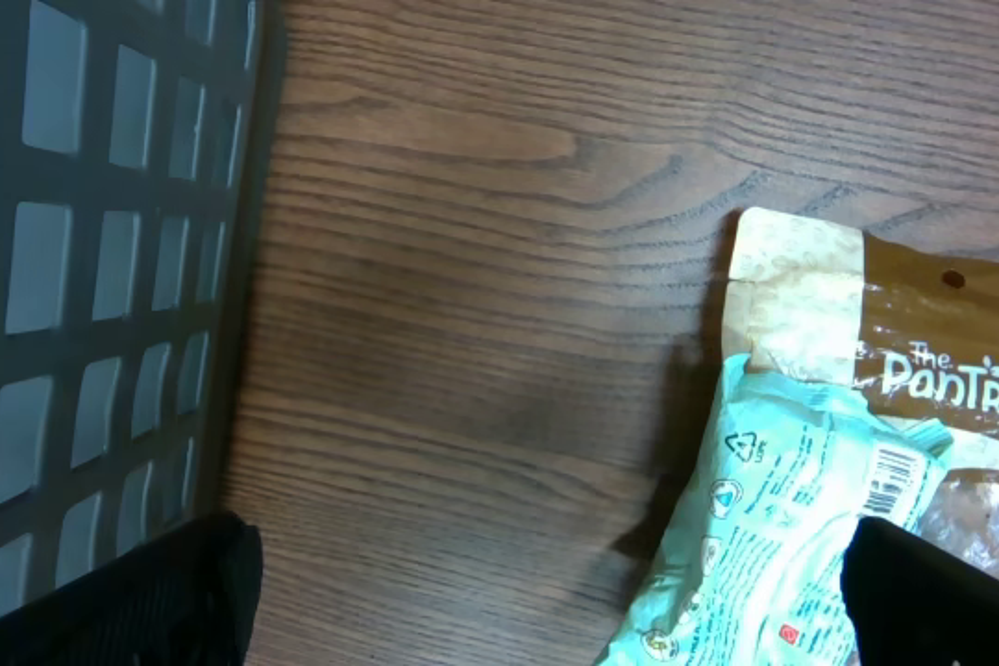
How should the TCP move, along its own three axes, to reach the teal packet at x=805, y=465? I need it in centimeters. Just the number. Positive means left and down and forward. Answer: [-8.1, 4.2, 7.4]
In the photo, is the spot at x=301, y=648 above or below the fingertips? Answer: Below
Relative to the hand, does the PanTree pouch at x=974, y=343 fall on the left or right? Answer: right
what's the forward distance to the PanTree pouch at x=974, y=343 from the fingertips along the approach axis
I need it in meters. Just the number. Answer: 0.104
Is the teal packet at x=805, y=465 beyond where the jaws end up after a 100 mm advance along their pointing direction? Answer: No
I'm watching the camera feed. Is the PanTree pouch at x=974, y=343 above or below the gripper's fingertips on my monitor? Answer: Above
